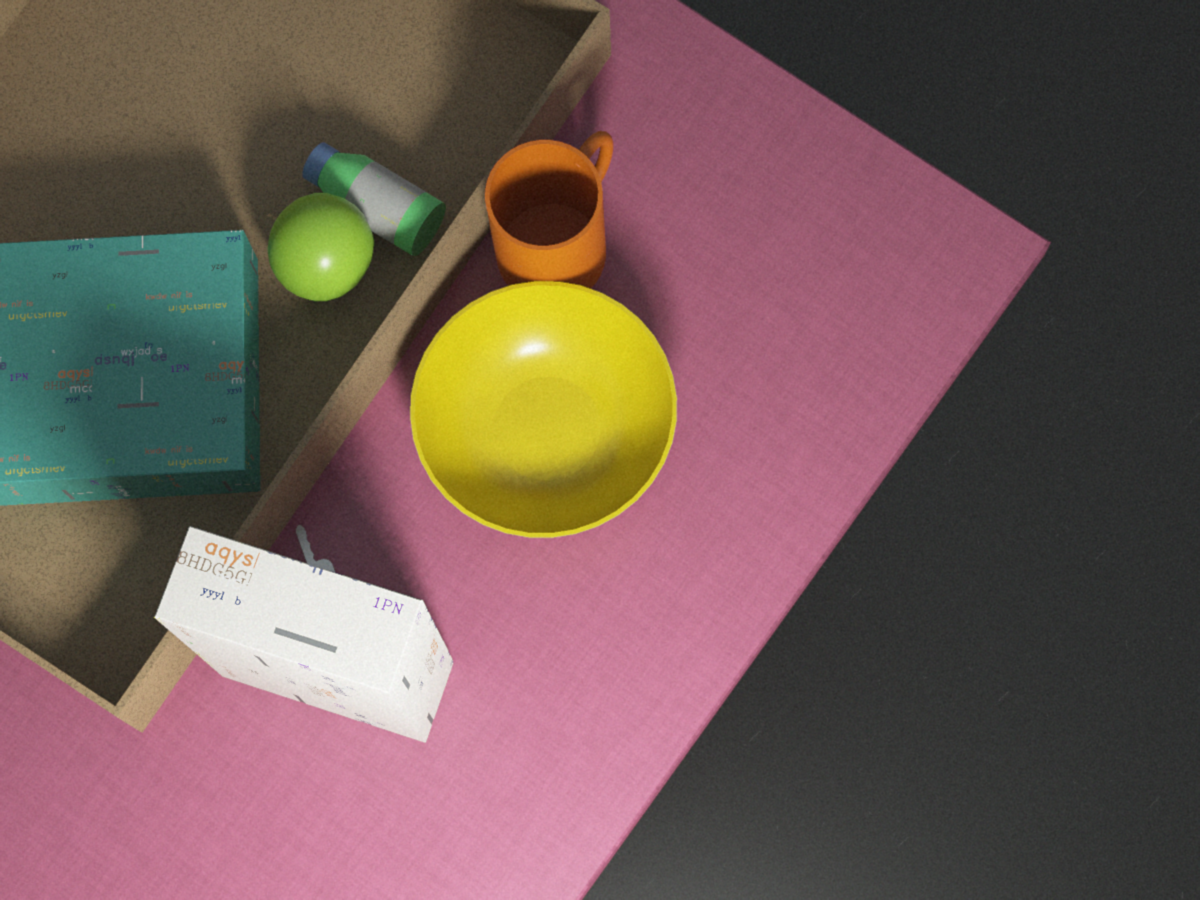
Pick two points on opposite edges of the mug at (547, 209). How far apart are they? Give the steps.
Actual span ~ 9.7 cm
Opposite edges: (545, 281), (550, 140)
Apparent span = sqrt((550 - 545)**2 + (281 - 140)**2) = 141 px
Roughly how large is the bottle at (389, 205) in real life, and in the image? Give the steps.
Actual span ~ 10.6 cm
Opposite edges: (308, 157), (435, 233)
Apparent span = sqrt((435 - 308)**2 + (233 - 157)**2) = 148 px
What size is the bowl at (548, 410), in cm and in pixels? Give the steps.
Actual span ~ 18.3 cm
Opposite edges: (411, 410), (676, 410)
Apparent span = 676 - 411 = 265 px
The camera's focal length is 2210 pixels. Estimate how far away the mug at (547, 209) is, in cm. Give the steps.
Depth = focal length * actual span / apparent span = 2210 * 9.7 / 141 = 152.0 cm
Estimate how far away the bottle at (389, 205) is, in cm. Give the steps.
Depth = focal length * actual span / apparent span = 2210 * 10.6 / 148 = 158.3 cm
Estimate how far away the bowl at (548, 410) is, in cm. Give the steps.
Depth = focal length * actual span / apparent span = 2210 * 18.3 / 265 = 152.6 cm
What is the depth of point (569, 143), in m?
1.631
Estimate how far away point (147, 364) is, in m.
1.524
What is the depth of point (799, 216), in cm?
161.2
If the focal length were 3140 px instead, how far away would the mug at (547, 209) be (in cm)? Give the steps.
Depth = focal length * actual span / apparent span = 3140 * 9.7 / 141 = 216.0 cm
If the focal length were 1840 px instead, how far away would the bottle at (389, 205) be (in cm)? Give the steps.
Depth = focal length * actual span / apparent span = 1840 * 10.6 / 148 = 131.8 cm
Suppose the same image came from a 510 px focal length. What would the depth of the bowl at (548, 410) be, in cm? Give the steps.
Depth = focal length * actual span / apparent span = 510 * 18.3 / 265 = 35.2 cm
